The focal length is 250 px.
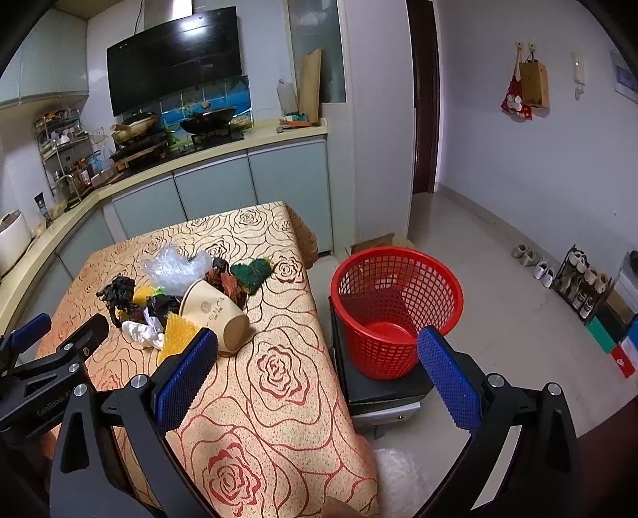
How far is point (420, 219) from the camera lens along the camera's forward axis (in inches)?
70.70

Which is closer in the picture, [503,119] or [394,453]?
[394,453]

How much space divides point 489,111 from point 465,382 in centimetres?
214.9

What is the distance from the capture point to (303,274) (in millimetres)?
386

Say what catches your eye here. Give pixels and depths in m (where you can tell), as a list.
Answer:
- paper cup (215, 315): 0.273 m
- rack (578, 278)
- red mesh basket (395, 302)
- dark low box (379, 391): 0.400 m

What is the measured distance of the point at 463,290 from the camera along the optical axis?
1.188 m

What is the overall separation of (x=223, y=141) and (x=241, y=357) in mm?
1104

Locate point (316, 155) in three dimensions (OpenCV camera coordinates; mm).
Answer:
(-3, -517, 1117)

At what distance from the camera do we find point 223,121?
107.5 centimetres

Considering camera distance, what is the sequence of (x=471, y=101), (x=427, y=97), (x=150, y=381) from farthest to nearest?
(x=427, y=97)
(x=471, y=101)
(x=150, y=381)

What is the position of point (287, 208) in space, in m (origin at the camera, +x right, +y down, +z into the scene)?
(-0.076, -0.140, 0.625)

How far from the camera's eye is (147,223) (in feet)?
3.264

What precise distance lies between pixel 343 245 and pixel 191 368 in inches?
49.12

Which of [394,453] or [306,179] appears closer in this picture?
[394,453]

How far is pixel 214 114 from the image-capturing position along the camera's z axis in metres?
0.970

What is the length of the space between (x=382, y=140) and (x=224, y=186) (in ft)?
2.402

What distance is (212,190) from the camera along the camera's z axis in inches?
40.95

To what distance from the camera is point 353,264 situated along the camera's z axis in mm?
415
